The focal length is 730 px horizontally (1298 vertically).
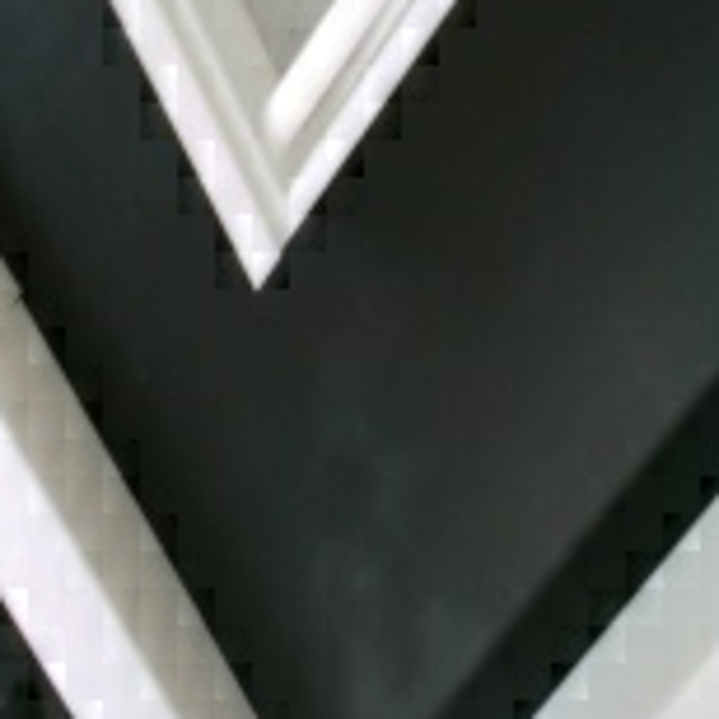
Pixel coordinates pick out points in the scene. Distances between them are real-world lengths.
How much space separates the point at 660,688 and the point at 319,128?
126 millimetres

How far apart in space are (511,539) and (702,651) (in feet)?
0.171

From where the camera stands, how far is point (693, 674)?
0.189 m

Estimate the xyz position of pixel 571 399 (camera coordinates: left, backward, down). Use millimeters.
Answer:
(-60, -207, 6)

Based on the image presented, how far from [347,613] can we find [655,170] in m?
0.111

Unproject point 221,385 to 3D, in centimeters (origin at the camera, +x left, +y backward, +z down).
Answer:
(3.8, -20.5, 0.4)

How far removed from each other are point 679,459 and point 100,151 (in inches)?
6.57

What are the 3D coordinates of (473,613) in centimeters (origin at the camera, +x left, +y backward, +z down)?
(-3.4, -21.8, 4.2)

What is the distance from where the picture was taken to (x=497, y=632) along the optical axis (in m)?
0.219

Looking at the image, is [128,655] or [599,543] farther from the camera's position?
[599,543]

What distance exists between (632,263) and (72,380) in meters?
0.154

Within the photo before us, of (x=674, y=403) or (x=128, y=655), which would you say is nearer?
(x=128, y=655)

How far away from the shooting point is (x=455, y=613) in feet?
0.714

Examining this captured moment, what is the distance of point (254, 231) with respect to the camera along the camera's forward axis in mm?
137

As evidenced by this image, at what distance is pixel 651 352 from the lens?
0.673 ft

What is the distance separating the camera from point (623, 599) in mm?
218

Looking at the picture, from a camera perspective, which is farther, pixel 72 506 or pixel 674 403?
pixel 674 403

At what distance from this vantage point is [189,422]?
0.206 meters

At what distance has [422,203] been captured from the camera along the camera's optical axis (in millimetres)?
197

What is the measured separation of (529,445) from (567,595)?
30 mm

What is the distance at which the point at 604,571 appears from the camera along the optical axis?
0.710ft
